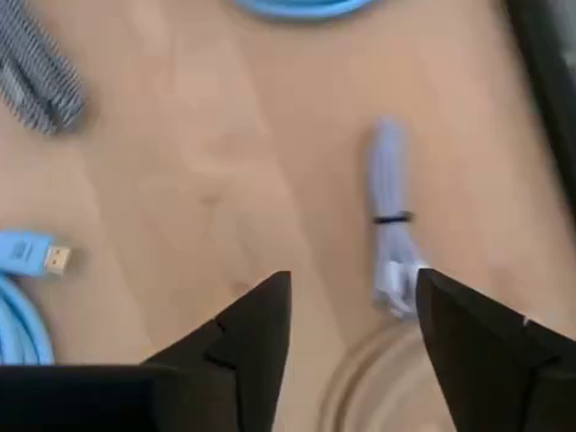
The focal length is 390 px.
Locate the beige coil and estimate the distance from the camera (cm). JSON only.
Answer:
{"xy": [373, 375], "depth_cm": 21.1}

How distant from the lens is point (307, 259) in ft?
0.687

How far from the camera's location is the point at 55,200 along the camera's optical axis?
0.653 ft

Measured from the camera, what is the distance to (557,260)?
0.223m

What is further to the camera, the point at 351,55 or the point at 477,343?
the point at 351,55

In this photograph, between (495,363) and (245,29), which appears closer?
(495,363)

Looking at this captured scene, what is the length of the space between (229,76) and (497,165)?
0.162 meters

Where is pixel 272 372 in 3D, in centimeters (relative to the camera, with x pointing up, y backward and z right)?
(-3.3, -8.1, -0.3)

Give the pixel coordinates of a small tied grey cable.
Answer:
[387, 216]

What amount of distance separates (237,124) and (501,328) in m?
0.171

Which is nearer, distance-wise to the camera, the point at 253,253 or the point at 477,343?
the point at 477,343

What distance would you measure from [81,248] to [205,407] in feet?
0.585

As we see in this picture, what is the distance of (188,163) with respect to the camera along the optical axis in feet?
0.675

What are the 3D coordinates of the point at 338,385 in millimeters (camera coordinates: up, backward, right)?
(-92, -209, 28)

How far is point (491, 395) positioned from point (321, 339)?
0.486 ft

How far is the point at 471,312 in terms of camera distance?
7.3 cm

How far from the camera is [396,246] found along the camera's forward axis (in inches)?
8.09

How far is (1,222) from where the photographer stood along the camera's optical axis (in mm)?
196

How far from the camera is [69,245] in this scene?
0.199 metres
